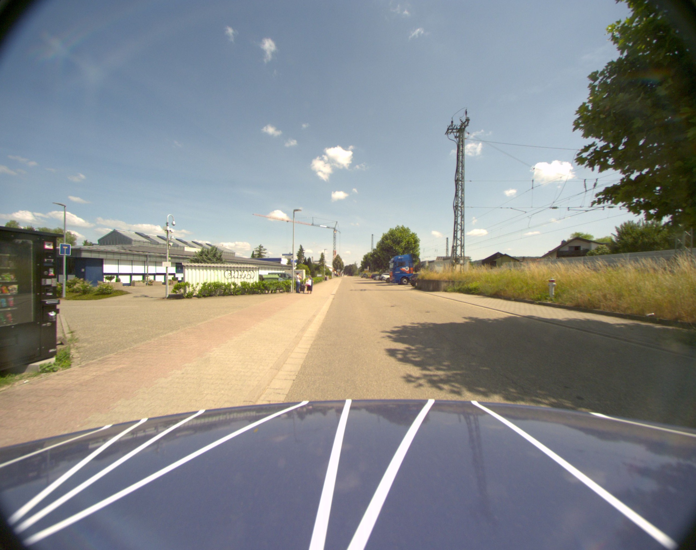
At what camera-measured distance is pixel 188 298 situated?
14950 mm

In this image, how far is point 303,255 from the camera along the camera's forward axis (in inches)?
2308

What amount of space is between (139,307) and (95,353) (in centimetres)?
993

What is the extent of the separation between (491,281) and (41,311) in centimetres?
1862

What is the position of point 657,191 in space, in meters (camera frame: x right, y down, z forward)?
(6.09, -1.70, 4.83)

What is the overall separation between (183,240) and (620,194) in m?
49.2

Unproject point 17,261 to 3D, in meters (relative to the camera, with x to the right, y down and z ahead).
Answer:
(-4.58, -0.23, 3.38)

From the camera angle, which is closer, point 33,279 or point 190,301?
point 33,279

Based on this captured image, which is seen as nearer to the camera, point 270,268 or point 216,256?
point 216,256

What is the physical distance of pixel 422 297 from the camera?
54.7 ft

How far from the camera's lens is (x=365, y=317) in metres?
9.62

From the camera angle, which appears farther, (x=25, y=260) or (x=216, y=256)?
(x=216, y=256)

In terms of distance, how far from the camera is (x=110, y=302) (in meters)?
15.5

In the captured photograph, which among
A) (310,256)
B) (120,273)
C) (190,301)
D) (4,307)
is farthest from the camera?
(310,256)

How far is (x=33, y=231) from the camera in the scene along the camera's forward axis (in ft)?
133

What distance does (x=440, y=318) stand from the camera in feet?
29.9

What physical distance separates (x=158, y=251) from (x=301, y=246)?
1264 inches

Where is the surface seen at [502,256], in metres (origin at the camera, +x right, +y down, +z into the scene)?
(42.33, -5.87, 67.65)

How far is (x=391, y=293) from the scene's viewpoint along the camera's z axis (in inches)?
842

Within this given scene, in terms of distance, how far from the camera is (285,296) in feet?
55.6

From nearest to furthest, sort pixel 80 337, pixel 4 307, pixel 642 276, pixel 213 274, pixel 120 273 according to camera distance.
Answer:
pixel 4 307, pixel 80 337, pixel 642 276, pixel 213 274, pixel 120 273

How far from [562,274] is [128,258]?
33.2 metres

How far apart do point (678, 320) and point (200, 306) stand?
17264 millimetres
